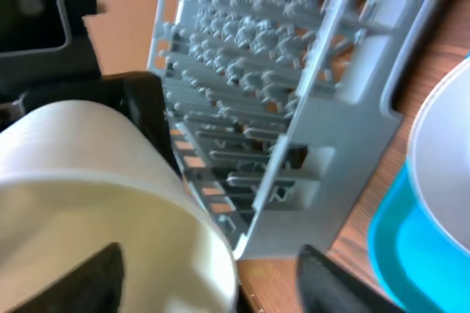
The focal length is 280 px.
the white bowl at (x=448, y=156) offset left or right ... 150 mm right
range to the white bowl at (x=448, y=156) ... 176 mm
